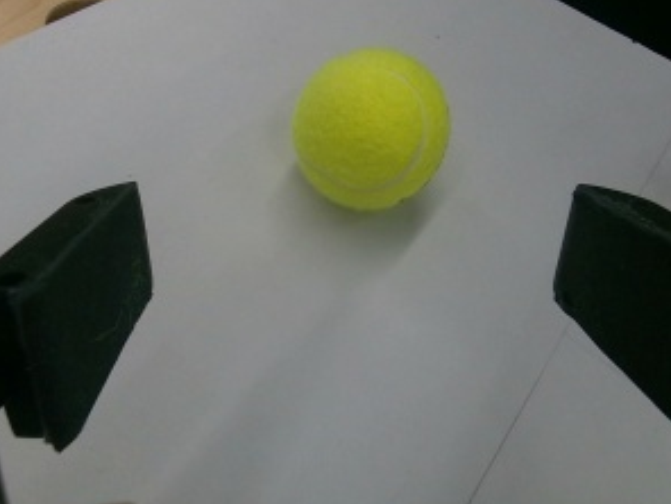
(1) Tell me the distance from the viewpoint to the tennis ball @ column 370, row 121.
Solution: The tennis ball @ column 370, row 121 sits about 18 cm away.
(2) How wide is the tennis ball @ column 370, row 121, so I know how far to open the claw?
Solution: Probably around 6 cm.
